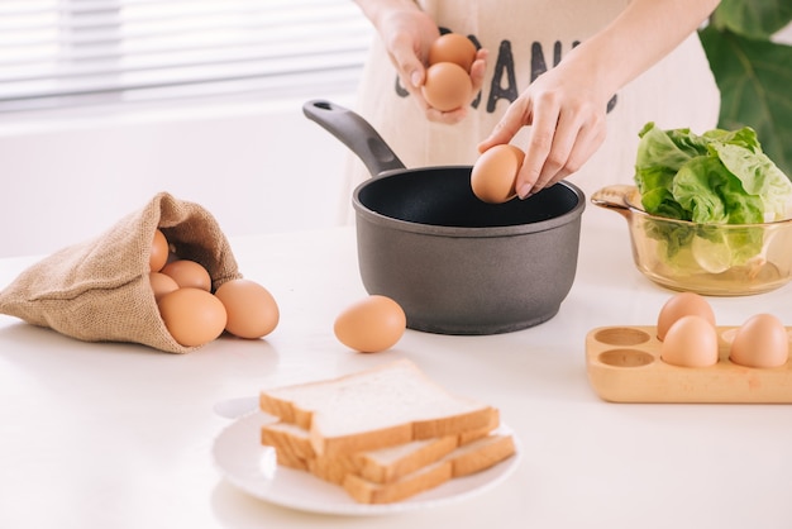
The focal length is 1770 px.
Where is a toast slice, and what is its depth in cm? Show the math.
Location: (373, 410)
Endpoints: (262, 410), (495, 410)
Span in pixels = 495 - 262 = 233 px
Physical span ~ 15.9 cm
Depth = focal length * physical span / span in pixels = 1770 * 15.9 / 233 = 120.8 cm
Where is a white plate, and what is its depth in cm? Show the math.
Location: (324, 494)
Endpoints: (215, 461), (501, 481)
Span in pixels = sqrt((501 - 215)**2 + (481 - 461)**2) = 287 px
Physical span ~ 19.1 cm
Depth = focal length * physical span / span in pixels = 1770 * 19.1 / 287 = 117.8 cm
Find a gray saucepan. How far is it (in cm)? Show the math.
Location: (454, 239)
Endpoints: (303, 108), (561, 300)
Span in pixels = sqrt((561 - 303)**2 + (300 - 108)**2) = 322 px
Physical span ~ 26.3 cm
Depth = focal length * physical span / span in pixels = 1770 * 26.3 / 322 = 144.6 cm
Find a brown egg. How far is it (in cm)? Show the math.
Location: (371, 324)
Endpoints: (335, 333), (405, 317)
Span in pixels = sqrt((405 - 335)**2 + (333 - 317)**2) = 72 px
Physical span ~ 5.7 cm
Depth = focal length * physical span / span in pixels = 1770 * 5.7 / 72 = 140.1 cm
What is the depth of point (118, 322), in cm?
141.6
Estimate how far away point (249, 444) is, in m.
1.217
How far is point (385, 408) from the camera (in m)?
1.216
